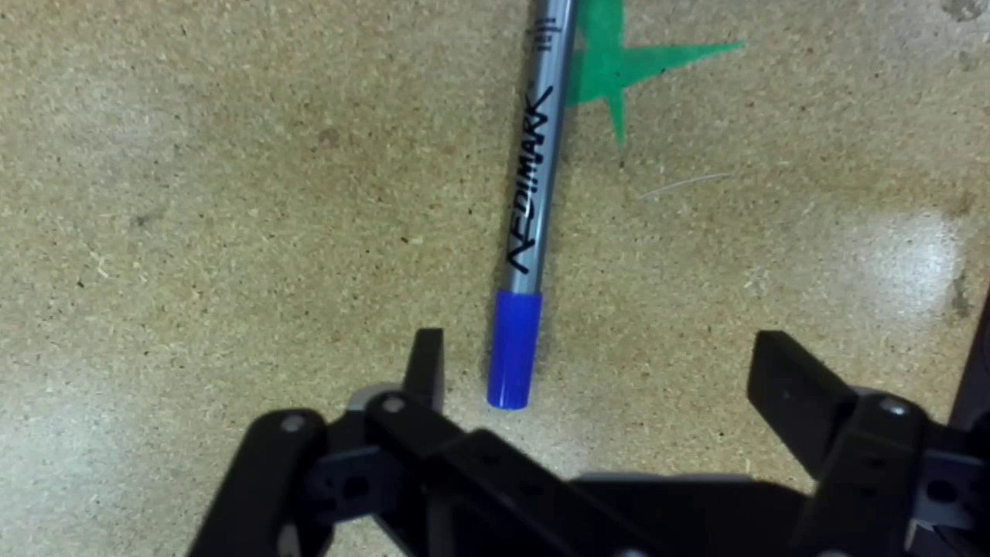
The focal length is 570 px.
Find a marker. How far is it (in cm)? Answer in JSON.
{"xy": [517, 299], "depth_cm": 21.5}
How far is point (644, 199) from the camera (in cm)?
23.0
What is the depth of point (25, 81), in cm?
20.6
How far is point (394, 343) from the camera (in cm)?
23.4
